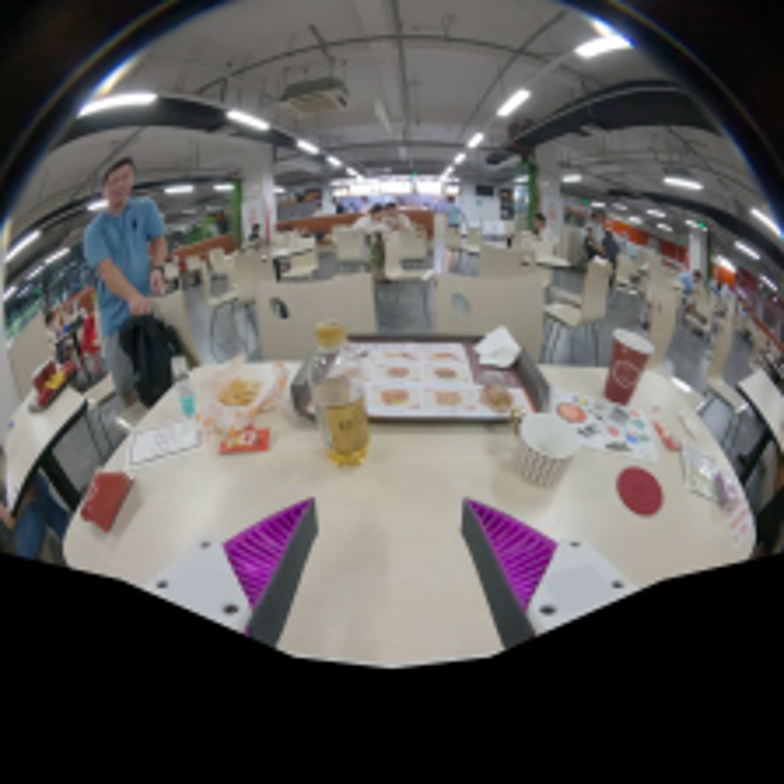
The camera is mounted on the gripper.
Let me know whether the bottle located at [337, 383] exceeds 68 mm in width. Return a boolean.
False
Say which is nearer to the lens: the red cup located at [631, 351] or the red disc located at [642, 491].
The red disc.
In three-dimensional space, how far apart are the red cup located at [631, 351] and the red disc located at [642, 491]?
242 mm.
